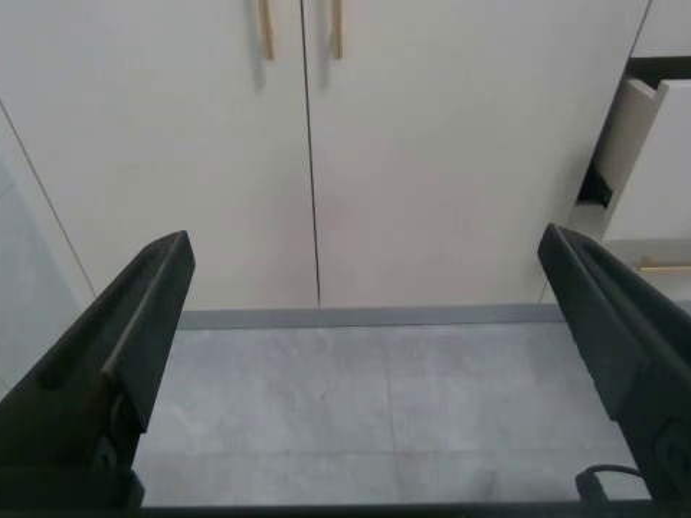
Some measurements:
**Tell me the depth offset from the point at (431, 216) to the point at (393, 337). Give it in centimetres. Reply in plain English.**
23.4 cm farther.

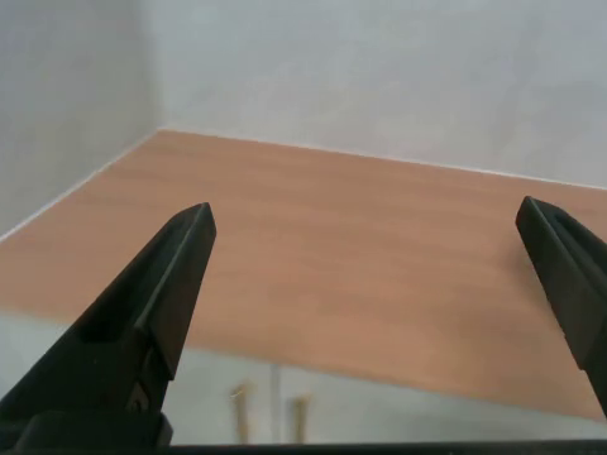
**Tell me the depth offset from the point at (208, 354) to the point at (487, 125). Give it in centimetres. Reply in plain English.**
40.1 cm farther.

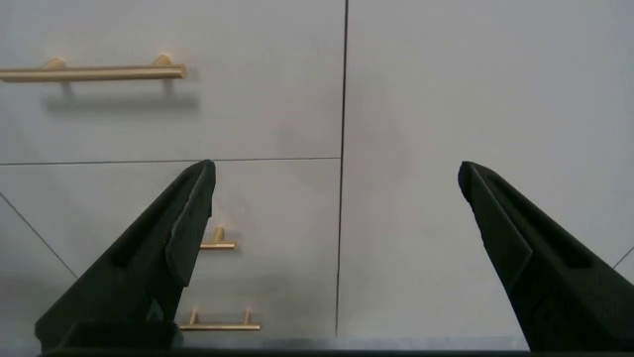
**Tell me the depth offset from the point at (589, 37) to the point at (95, 125). Give it in centimetres. Reply in plain English.**
4.4 cm farther.

